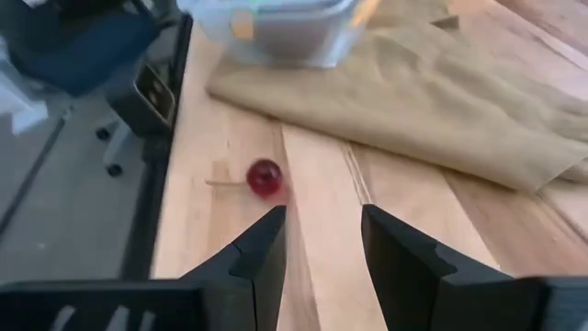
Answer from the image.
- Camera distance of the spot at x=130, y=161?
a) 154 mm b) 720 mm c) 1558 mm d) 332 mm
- c
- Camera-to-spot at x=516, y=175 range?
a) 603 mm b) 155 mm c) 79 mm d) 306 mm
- b
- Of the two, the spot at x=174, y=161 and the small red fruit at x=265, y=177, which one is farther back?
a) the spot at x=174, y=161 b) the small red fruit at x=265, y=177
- a
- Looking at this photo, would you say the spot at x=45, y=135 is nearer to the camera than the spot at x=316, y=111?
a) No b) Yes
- a
